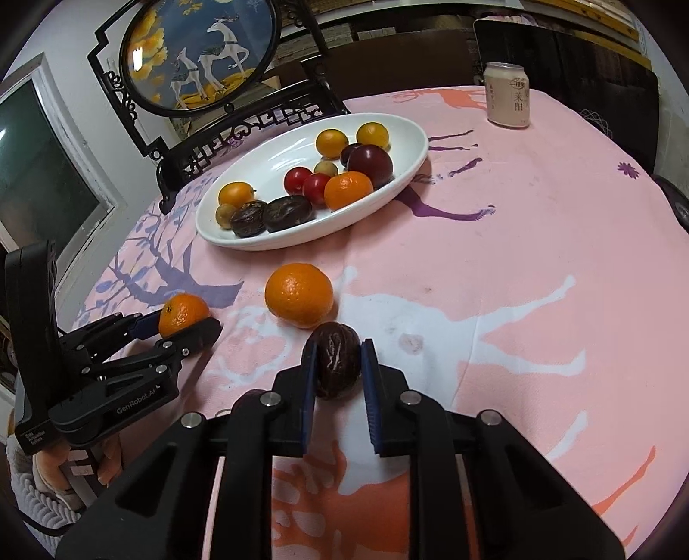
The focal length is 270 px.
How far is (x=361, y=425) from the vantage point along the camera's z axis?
0.119 m

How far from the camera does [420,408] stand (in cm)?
7.4

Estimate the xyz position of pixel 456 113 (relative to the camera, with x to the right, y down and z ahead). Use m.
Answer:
(0.178, -0.259, 0.321)

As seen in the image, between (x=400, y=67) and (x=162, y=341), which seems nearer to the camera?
(x=162, y=341)

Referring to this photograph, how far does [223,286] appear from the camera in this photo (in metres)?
0.216

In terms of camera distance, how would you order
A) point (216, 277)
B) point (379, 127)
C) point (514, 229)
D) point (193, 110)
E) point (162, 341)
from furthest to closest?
point (193, 110), point (379, 127), point (216, 277), point (514, 229), point (162, 341)

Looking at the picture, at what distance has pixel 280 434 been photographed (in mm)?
66

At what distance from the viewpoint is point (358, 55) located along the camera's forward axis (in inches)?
30.93

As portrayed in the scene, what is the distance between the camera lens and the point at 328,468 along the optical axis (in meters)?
0.108

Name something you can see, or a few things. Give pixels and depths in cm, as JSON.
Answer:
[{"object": "dark wrinkled fruit", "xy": [336, 365], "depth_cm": 11.7}]

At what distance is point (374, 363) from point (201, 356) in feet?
0.465

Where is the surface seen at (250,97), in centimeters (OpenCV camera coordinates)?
(-42.5, -86.2, 96.9)

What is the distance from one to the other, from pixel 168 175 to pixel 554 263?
60.2cm

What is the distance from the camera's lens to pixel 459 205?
194 mm

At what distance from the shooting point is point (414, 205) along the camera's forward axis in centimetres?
20.9

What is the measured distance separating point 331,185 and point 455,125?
234 millimetres

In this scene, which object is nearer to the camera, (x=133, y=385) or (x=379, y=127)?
(x=133, y=385)

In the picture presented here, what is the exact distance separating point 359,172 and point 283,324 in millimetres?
126
